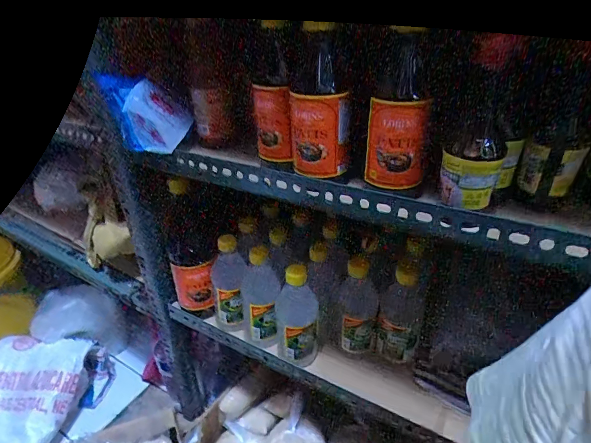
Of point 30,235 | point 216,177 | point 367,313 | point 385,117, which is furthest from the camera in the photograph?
point 30,235

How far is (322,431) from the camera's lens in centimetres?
68.3

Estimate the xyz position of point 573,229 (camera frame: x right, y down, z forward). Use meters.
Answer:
(0.213, 0.006, 0.284)

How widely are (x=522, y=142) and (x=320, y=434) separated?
0.604m

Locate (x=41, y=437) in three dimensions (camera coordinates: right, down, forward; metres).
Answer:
(-0.560, 0.476, 0.816)

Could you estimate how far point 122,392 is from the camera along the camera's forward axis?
0.977 metres

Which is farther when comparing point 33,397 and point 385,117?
point 33,397

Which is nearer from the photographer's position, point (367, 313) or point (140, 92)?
point (140, 92)

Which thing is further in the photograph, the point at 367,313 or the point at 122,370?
the point at 122,370

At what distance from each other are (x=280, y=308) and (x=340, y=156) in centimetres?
31.3

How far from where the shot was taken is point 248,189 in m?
0.436

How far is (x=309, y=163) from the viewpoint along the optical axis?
384 millimetres

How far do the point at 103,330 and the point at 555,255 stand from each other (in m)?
1.054

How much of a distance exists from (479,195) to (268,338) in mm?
414

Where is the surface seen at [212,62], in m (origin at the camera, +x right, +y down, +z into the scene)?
(-0.097, -0.186, 0.433)

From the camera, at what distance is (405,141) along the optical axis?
33.2 centimetres

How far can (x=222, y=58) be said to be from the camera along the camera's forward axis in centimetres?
41.7

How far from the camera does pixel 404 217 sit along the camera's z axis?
1.138ft

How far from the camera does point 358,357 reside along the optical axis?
578mm

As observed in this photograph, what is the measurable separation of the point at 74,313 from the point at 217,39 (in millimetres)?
901

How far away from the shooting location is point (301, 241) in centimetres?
51.4

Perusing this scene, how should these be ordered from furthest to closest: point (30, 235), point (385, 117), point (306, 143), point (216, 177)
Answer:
point (30, 235) → point (216, 177) → point (306, 143) → point (385, 117)

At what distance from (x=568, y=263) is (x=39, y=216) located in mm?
1083
